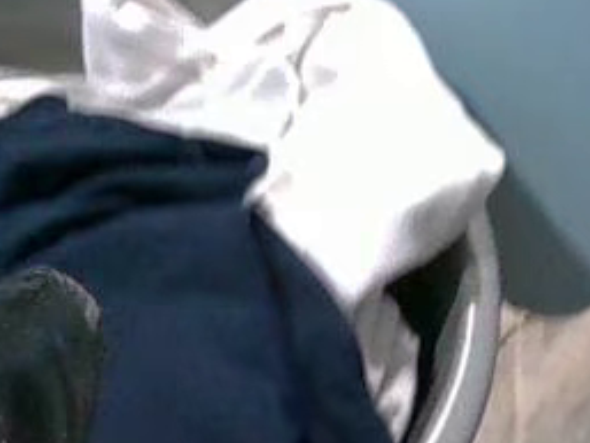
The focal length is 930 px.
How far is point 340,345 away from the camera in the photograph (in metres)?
0.291

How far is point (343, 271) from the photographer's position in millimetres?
324

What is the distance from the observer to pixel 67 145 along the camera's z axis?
1.031 feet

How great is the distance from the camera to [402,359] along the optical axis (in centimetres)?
34.6

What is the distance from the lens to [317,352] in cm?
28.6

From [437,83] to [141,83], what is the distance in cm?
15.0

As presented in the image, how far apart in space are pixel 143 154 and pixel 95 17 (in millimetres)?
138

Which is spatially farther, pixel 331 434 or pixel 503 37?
pixel 503 37

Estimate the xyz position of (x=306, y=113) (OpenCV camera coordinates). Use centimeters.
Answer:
(0.5, -4.6, 40.0)

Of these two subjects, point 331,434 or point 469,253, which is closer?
point 331,434

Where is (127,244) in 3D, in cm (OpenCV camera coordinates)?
(-5.1, 0.7, 28.1)

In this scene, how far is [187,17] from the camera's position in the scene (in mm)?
448

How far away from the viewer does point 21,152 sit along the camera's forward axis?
30.4 cm

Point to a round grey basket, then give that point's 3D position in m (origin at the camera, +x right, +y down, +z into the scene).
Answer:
(451, 313), at (0.060, 0.035, 0.353)

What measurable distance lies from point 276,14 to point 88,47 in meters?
0.096

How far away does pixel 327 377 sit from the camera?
0.929 feet
